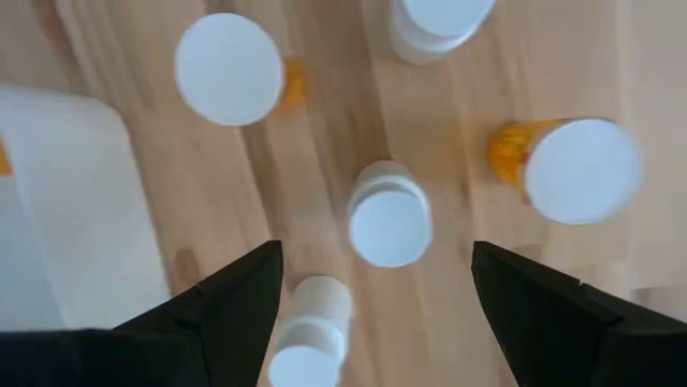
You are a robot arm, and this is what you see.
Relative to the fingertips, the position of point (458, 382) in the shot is lower.
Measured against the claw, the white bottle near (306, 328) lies left.
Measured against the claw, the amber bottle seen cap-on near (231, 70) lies left.
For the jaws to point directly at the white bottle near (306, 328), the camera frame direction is down.
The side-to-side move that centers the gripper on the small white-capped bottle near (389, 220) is 0.7 centimeters right.
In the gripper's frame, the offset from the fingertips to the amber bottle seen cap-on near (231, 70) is 6.0 centimeters left, 5.4 centimeters up and 5.9 centimeters forward.
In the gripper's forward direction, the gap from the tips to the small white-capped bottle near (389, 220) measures 4.2 centimeters.
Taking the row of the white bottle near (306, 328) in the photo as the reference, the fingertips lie above it.
